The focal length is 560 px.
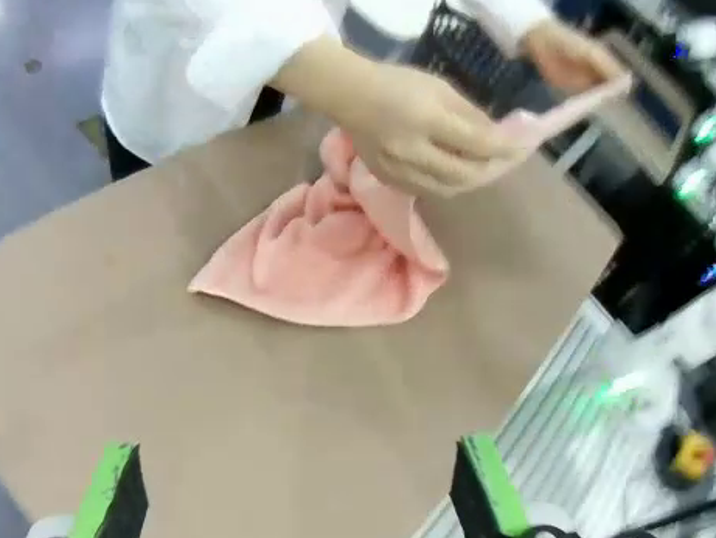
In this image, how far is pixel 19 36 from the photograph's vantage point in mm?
1880

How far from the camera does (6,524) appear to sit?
1097 millimetres

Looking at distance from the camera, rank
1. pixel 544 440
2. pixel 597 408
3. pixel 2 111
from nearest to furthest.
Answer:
1. pixel 544 440
2. pixel 597 408
3. pixel 2 111

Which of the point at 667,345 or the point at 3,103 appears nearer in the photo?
the point at 667,345

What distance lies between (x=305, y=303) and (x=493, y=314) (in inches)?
12.57

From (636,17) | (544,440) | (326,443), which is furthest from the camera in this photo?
(636,17)

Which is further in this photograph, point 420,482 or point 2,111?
point 2,111

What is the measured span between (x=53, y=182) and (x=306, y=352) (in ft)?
4.50

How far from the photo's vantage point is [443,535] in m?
0.79

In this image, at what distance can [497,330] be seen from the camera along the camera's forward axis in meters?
0.86

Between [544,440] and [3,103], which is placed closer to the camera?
[544,440]

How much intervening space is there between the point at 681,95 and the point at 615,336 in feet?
7.16

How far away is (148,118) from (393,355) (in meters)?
0.51

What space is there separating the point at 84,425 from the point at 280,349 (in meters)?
0.26

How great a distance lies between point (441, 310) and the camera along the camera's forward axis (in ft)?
2.74

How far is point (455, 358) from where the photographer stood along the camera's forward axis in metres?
0.80

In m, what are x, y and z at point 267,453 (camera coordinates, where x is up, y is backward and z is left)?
(-0.208, -0.607, 0.100)

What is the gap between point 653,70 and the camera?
2631 mm

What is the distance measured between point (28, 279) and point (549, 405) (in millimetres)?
903

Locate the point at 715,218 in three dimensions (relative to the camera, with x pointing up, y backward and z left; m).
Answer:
(0.205, -1.854, -1.371)

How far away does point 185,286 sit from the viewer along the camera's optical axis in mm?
674

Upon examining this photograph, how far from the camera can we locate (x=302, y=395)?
66.4cm

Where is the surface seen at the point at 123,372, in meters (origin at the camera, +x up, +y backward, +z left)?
(-0.114, -0.583, 0.260)
